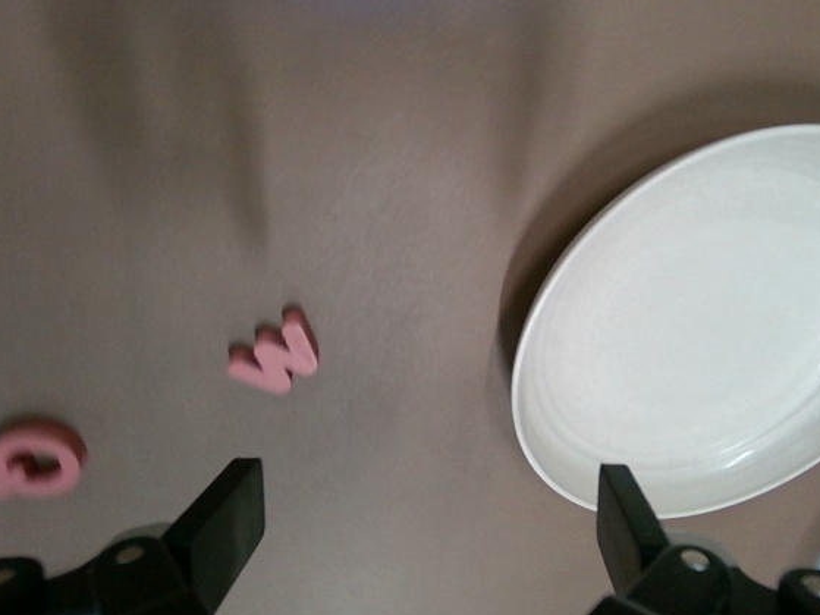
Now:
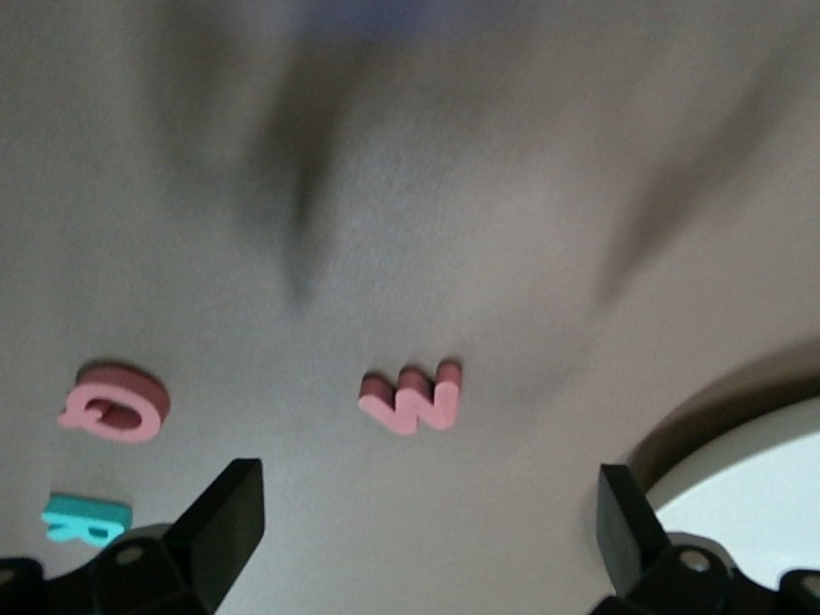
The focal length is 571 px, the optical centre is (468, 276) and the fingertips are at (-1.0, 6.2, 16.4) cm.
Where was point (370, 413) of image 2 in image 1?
[244, 379]
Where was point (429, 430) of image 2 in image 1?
[299, 378]
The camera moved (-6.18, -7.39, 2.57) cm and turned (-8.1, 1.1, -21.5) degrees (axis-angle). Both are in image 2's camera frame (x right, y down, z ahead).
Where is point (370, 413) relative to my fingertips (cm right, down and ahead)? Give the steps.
Same point in image 1: (244, 379)
Lens distortion: small
Corrected for the turn = (244, 379) rotated by (8.1, -1.1, 21.5) degrees = (225, 208)
Disparity in y = 208 − 413 = -205 px
Pixels from centre = 208 − 276 = -68 px
Depth = (focal length × move down − pixels from centre × move ahead) / disparity = (571 × (-7.39) − (-68) × 2.57) / (-205) = (-4219.69 − (-174.76)) / (-205) = -4044.93 / (-205) = 19.7 cm
Right of the camera = (x − centre x) × depth / focal length = (370 − 468) × 19.7 / 571 = -3.4 cm
Down from the camera = (y − centre y) × depth / focal length = (413 − 276) × 19.7 / 571 = 4.7 cm
From the fingertips = (right, down, depth) − fingertips = (-3.4, 4.7, 19.7) − (-1.0, 6.2, 16.4) = (-2.4, -1.5, 3.3) cm
Would closing now pinch that exact spot? no
